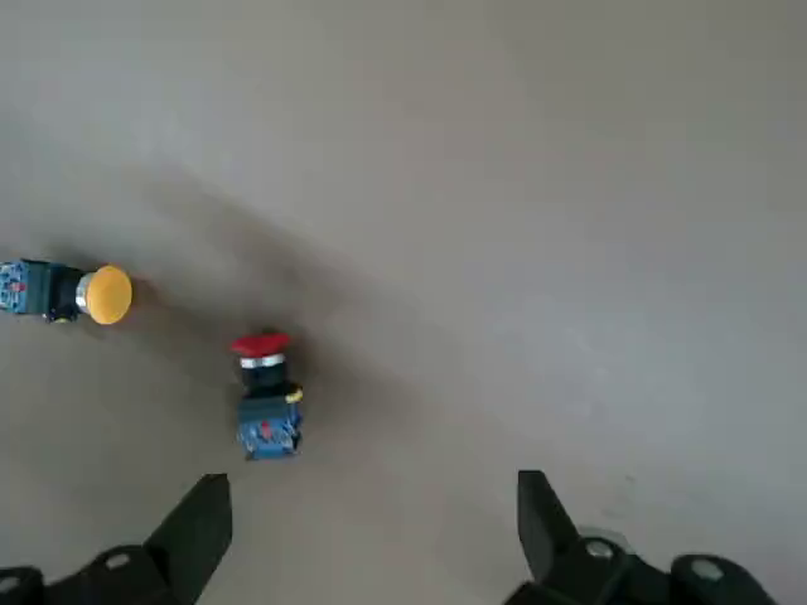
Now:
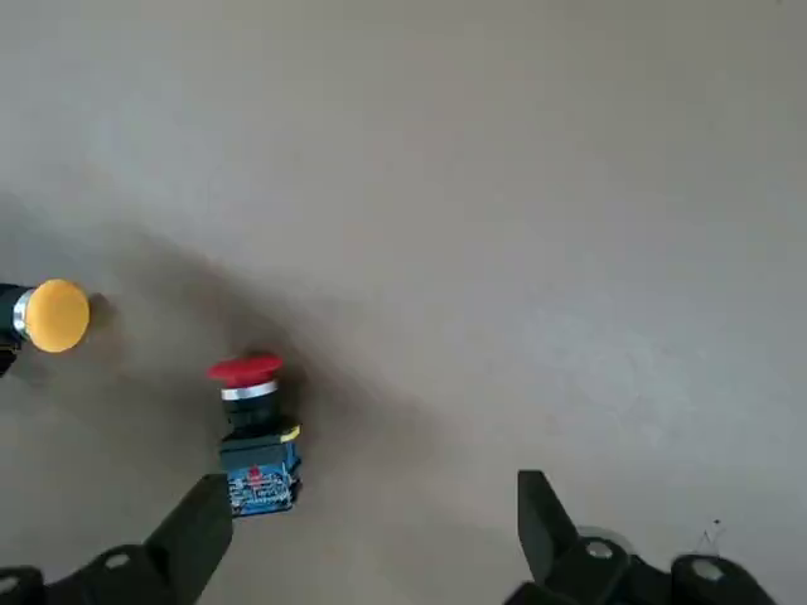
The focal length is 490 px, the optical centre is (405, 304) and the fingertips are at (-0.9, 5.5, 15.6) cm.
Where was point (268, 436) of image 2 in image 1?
[277, 397]
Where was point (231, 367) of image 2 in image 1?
[248, 342]
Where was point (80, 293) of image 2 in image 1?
[125, 278]
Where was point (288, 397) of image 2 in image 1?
[293, 362]
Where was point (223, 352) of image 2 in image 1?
[241, 328]
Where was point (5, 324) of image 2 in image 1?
[68, 299]
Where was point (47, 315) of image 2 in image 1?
[101, 299]
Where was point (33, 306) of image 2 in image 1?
[91, 293]
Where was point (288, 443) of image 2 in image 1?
[292, 403]
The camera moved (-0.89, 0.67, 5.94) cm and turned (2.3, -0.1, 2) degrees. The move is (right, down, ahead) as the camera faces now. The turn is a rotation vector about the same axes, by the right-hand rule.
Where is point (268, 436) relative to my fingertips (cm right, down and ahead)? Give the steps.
Same point in image 1: (277, 397)
Lens distortion: small, but the point shifts too little to triangulate reliably
Depth ≈ 24.6 cm
Right of the camera = (x − centre x) × depth / focal length = (268 − 405) × 24.6 / 490 = -6.9 cm
Down from the camera = (y − centre y) × depth / focal length = (436 − 304) × 24.6 / 490 = 6.6 cm
Offset = (right, down, depth) − fingertips = (-6.9, 6.6, 24.6) − (-0.9, 5.5, 15.6) = (-6.0, 1.1, 9.0) cm
Between the fingers? no
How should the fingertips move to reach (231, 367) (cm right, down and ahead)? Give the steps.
Same point in image 1: (248, 342)
Lens distortion: small
Without the rotation = (248, 342) rotated by (-2.3, 0.1, -2) degrees = (250, 367)
Parallax in x = 250 − 231 = 19 px
Pixels from centre = 250 − 405 = -155 px
Depth = (focal length × move right − pixels from centre × move ahead) / parallax = (490 × (-0.89) − (-155) × 5.94) / 19 = (-436.1 − (-920.7)) / 19 = 484.6 / 19 = 25.5 cm
Right of the camera = (x − centre x) × depth / focal length = (231 − 405) × 25.5 / 490 = -9.1 cm
Down from the camera = (y − centre y) × depth / focal length = (367 − 304) × 25.5 / 490 = 3.3 cm
Offset = (right, down, depth) − fingertips = (-9.1, 3.3, 25.5) − (-0.9, 5.5, 15.6) = (-8.2, -2.2, 9.9) cm
Between the fingers? no
